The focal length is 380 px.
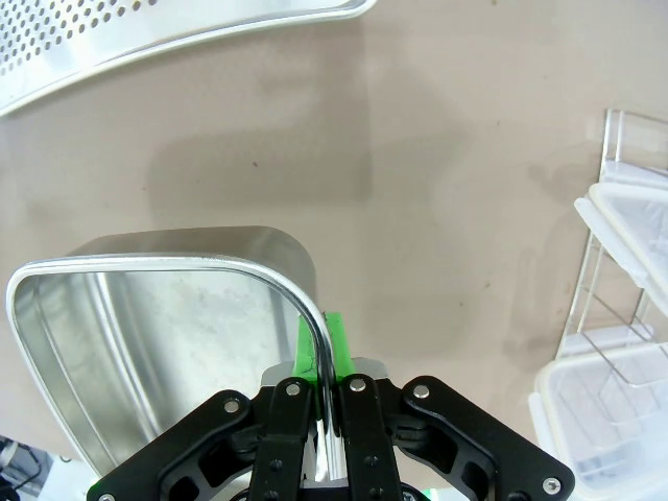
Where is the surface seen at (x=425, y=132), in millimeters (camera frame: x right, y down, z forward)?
(60, -83, 236)

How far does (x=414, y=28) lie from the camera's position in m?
0.207

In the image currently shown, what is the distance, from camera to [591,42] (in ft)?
0.655

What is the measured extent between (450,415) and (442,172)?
18.8 centimetres

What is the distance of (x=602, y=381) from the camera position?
270 mm

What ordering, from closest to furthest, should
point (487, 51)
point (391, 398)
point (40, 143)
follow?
1. point (391, 398)
2. point (487, 51)
3. point (40, 143)

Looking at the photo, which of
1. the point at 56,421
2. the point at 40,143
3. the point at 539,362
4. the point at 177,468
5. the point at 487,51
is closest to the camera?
the point at 177,468

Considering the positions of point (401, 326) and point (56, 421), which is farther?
point (56, 421)

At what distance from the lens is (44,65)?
20.7 cm

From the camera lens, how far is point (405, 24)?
0.678 ft

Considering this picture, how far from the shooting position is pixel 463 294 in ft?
0.938

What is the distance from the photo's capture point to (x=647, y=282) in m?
0.142

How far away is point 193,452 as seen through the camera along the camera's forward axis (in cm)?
8.5

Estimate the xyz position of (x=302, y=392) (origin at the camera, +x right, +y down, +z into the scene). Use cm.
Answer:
(-1.0, 4.0, 10.7)

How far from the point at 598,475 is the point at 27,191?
0.514m

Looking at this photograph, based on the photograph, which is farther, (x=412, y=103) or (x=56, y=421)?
(x=56, y=421)

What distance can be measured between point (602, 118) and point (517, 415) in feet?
0.984

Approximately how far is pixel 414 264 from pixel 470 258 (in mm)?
43

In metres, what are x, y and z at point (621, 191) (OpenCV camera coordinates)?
(0.222, -0.052, 0.231)

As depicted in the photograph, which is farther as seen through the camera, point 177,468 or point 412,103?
point 412,103

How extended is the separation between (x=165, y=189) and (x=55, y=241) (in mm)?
129

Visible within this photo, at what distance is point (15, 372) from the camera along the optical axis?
343 mm

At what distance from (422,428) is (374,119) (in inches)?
7.59
